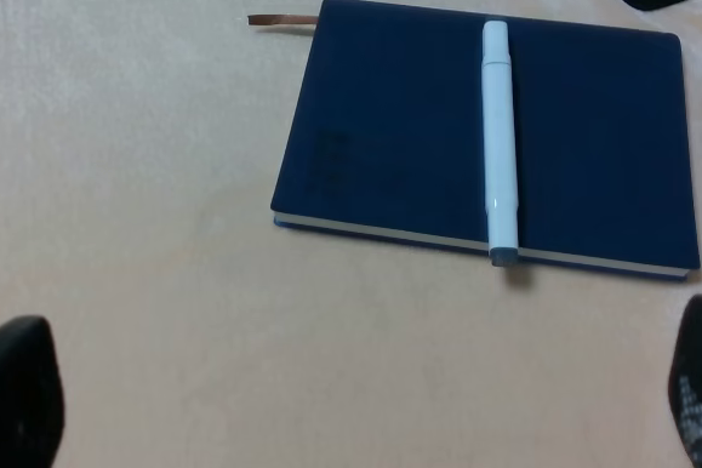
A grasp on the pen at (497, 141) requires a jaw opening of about 16 millimetres.
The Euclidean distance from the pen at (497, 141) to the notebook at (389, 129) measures 57 millimetres.
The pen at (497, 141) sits 375 millimetres from the camera.
